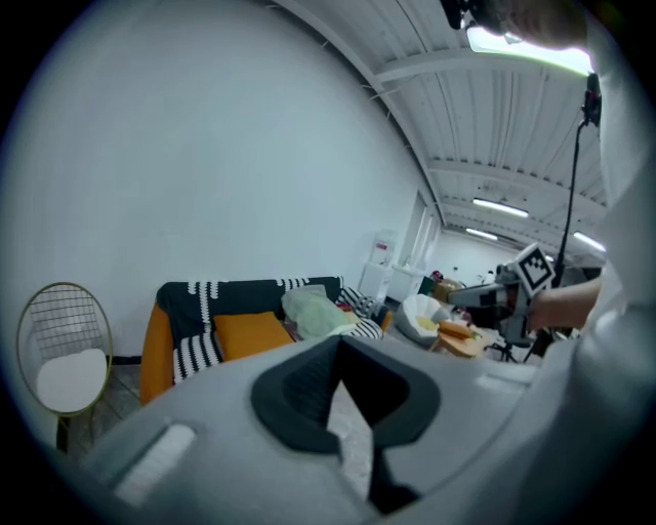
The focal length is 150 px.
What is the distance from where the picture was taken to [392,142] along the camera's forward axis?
195.5 cm

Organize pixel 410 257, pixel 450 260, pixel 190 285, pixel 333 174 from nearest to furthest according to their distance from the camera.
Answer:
1. pixel 190 285
2. pixel 333 174
3. pixel 410 257
4. pixel 450 260

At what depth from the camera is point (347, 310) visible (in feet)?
5.492

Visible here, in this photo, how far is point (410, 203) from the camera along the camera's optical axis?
3046 mm

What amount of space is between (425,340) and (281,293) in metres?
2.243

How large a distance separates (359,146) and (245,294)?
1954 millimetres

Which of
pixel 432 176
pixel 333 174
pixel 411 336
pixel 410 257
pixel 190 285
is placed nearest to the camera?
pixel 190 285

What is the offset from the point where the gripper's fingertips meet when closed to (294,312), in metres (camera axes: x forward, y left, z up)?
(1.069, 0.315, -0.339)

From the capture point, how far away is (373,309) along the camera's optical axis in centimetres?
167.6

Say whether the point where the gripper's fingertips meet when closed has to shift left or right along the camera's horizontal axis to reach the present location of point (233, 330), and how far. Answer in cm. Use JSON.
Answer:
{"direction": "left", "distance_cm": 61.8}

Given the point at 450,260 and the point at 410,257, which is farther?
the point at 450,260

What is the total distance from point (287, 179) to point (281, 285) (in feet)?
3.025

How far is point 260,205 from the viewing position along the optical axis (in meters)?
1.076

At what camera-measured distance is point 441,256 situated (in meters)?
6.353

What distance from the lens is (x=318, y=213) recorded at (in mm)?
1481

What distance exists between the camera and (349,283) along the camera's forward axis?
225.2cm

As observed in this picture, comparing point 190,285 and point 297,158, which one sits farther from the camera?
point 297,158

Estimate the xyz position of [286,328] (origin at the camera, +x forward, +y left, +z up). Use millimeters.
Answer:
(1126, 365, -513)

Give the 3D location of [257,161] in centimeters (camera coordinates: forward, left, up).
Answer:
(93.9, 54.7, 73.8)

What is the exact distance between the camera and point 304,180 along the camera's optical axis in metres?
1.260

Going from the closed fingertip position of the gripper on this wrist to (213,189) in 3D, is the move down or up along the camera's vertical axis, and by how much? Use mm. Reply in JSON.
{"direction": "up", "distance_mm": 537}

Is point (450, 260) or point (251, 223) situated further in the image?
point (450, 260)

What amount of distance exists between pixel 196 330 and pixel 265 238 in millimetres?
889

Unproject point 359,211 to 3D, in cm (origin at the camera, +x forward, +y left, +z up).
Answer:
(191.1, -33.3, 65.8)

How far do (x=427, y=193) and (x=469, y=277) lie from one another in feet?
14.874

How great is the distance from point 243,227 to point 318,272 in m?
0.937

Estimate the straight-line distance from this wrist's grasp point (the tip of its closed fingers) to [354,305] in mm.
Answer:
1773
